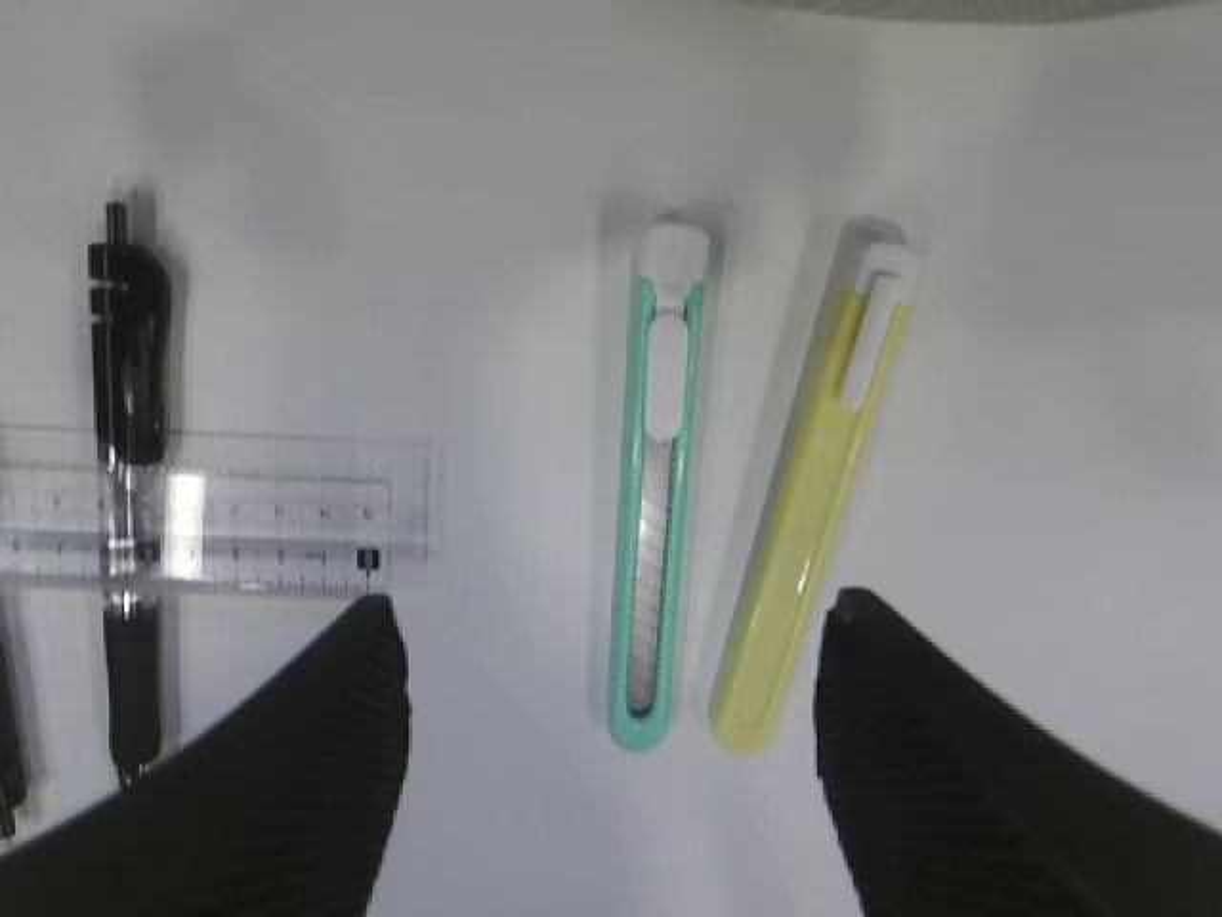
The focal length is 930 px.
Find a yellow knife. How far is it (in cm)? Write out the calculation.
Pixel: (812, 488)
Opposite edges: (727, 746), (887, 244)
Apparent size = √((887 − 727)² + (746 − 244)²) = 527 px
Real size ≈ 12.8 cm
Distance = focal length × real size ÷ apparent size = 930 × 12.8 ÷ 527 = 22.6 cm
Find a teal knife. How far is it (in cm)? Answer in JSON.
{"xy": [653, 488], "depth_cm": 22.5}
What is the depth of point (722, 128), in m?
0.210
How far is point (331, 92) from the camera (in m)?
0.207
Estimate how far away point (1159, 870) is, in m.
0.063
